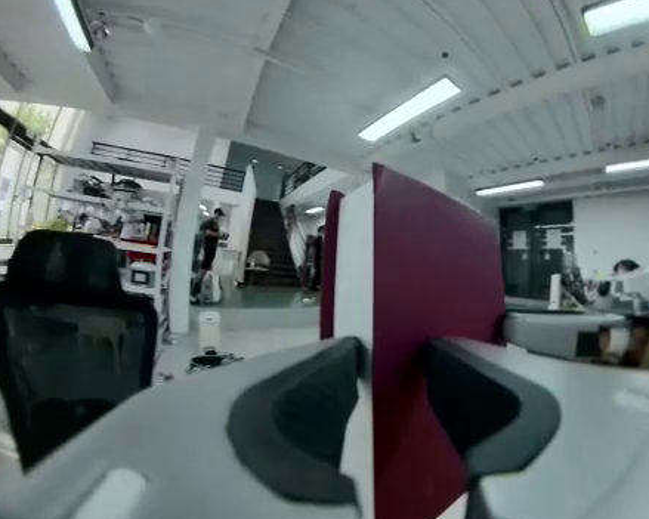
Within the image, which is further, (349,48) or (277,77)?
(277,77)

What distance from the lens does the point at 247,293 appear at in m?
4.243

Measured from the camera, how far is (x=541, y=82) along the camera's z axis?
94.1 cm

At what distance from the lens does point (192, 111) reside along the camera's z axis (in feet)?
8.590

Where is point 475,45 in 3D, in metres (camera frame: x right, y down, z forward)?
(1.058, -1.671, 0.982)

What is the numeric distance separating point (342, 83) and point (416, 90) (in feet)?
2.530

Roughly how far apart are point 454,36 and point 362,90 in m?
1.096

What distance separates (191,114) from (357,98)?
7.457ft

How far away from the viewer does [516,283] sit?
404.3cm

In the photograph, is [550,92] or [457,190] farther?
[457,190]

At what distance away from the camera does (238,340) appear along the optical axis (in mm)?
2793

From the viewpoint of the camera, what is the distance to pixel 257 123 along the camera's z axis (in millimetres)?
2920

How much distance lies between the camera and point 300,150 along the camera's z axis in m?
3.337

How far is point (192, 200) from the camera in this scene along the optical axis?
2.846 meters

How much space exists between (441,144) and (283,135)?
2.402 m

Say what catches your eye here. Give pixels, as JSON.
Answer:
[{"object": "book", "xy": [420, 343]}]

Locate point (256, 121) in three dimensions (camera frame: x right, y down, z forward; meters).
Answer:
(-1.059, -1.898, 2.888)

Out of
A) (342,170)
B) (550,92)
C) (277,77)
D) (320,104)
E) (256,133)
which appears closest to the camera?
(550,92)
